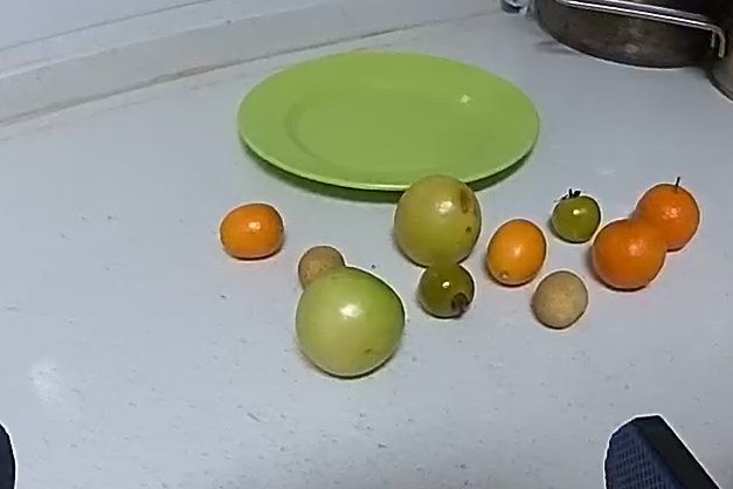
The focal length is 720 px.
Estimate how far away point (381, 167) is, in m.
0.480
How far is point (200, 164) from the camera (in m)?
0.505
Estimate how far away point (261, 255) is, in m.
0.407
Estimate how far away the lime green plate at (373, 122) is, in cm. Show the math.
Physical size ≈ 21.8 cm
Opposite edges: (239, 121), (538, 121)
Apparent size = 538 - 239 = 299 px
Depth = focal length * physical size / apparent size = 720 * 21.8 / 299 = 52.5 cm
